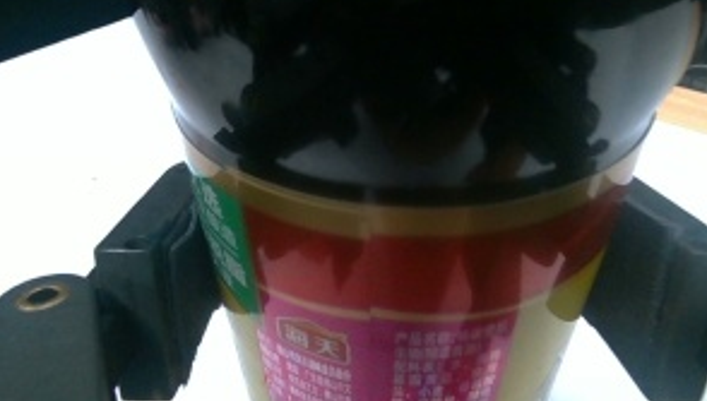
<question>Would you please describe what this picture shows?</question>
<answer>A dark, glossy bottle with a colourful label bearing Chinese text sits between two black gripper fingers above a bright white surface.</answer>
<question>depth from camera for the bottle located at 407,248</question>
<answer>5.1cm</answer>
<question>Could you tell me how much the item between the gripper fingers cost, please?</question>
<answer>Sorry, the photo can't tell me its price.</answer>
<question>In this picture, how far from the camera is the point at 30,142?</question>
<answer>28.6cm</answer>
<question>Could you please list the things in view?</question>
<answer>A dark labelled bottle, black gripper fingers, a white surface</answer>
